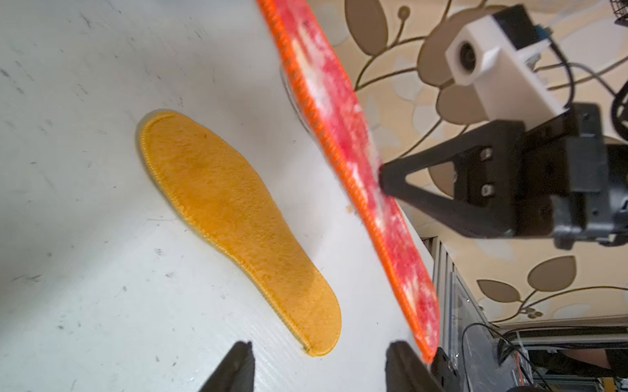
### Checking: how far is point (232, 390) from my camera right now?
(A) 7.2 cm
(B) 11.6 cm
(A)

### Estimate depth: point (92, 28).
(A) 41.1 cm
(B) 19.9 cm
(B)

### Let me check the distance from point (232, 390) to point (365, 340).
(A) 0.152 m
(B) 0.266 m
(B)

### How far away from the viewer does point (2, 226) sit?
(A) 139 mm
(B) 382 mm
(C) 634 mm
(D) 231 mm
(A)

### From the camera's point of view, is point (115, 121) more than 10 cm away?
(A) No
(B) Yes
(B)

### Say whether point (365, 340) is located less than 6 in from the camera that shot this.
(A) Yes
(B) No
(B)

